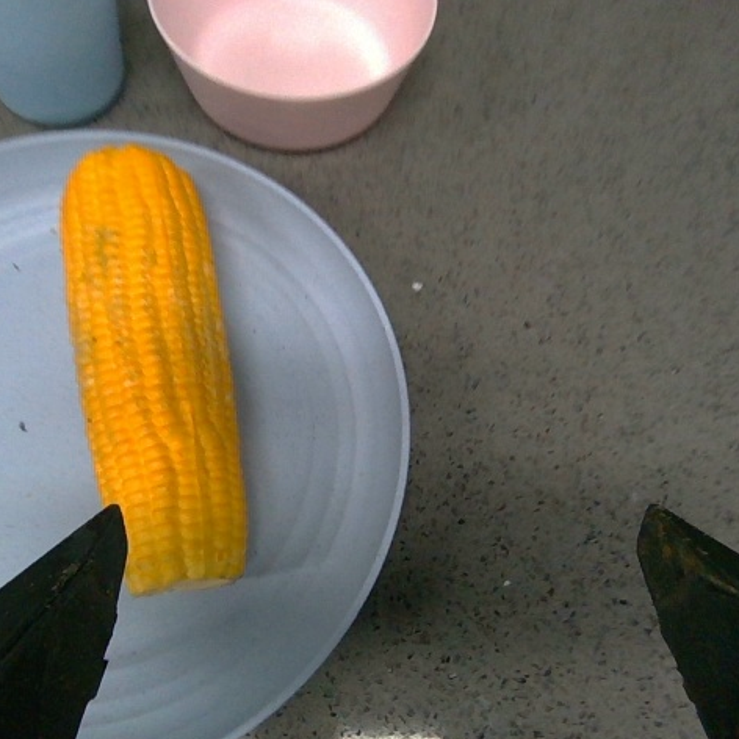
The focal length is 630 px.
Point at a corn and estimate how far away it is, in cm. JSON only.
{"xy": [154, 373], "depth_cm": 18.7}
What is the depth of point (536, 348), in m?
0.26
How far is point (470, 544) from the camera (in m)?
0.23
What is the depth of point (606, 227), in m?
0.28
